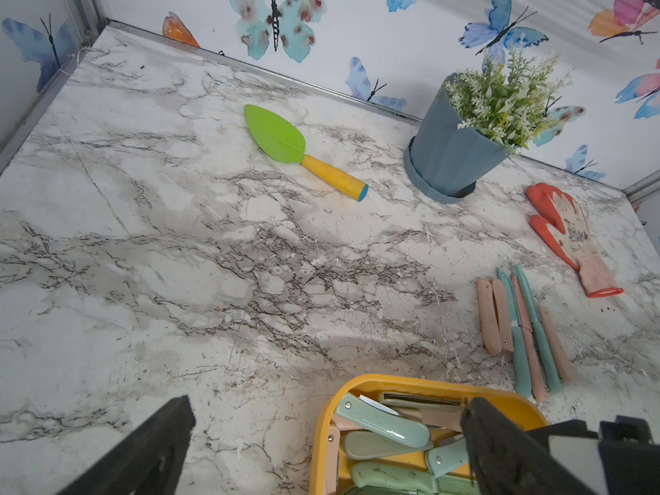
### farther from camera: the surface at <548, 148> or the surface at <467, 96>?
the surface at <548, 148>

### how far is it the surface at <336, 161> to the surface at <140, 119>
~27.0 cm

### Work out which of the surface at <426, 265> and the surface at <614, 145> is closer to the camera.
the surface at <426, 265>

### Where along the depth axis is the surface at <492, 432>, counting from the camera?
~7.7 cm

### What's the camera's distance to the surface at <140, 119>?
~35.7 cm

